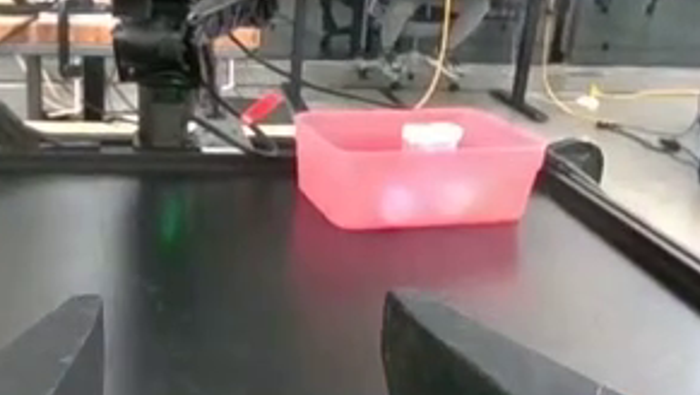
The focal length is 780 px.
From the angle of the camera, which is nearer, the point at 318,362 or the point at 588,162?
the point at 318,362

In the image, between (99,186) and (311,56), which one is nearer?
(99,186)

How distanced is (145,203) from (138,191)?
3.6cm

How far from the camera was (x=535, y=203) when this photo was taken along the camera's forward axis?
2.470 ft

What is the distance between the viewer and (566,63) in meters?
5.356

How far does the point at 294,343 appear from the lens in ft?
1.531

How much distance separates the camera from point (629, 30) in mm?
5269

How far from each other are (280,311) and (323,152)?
0.180 meters

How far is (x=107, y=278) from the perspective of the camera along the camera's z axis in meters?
0.515

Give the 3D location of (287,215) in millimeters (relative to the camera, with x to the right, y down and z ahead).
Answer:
(-54, 15, 663)

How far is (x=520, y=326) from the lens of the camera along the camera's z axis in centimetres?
52.4

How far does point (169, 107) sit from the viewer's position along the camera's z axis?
0.724 m

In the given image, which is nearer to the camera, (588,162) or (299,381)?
(299,381)

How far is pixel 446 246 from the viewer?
63.4cm

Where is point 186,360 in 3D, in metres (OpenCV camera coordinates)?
(-0.092, 0.091, 0.433)

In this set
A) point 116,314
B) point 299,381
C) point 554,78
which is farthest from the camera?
point 554,78

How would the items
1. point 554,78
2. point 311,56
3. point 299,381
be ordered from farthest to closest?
point 554,78
point 311,56
point 299,381

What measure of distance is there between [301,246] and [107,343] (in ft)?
0.656

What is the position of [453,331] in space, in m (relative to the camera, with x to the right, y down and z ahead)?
(0.011, 0.015, 0.096)

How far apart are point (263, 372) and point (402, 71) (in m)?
4.306

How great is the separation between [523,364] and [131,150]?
67.9 cm

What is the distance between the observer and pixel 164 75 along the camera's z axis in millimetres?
714

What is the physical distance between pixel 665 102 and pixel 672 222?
1.907 meters
